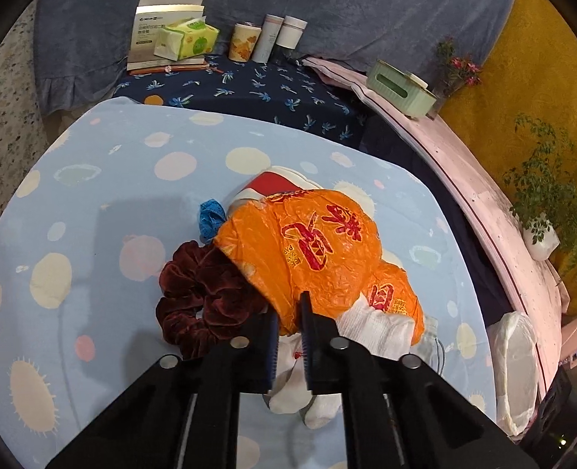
Could you check which is nearer to the camera, the dark red scrunchie or pixel [419, 94]? Format: JSON -> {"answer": "dark red scrunchie"}
Range to the light blue spotted tablecloth at [99, 203]? (in mm) Format: JSON -> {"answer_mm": 168}
Point to a blue scrap. Format: JSON -> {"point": [211, 218]}
Find a large orange plastic wrapper. Give the pixel, then the depth in mm. Format: JSON -> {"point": [312, 248], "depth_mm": 146}
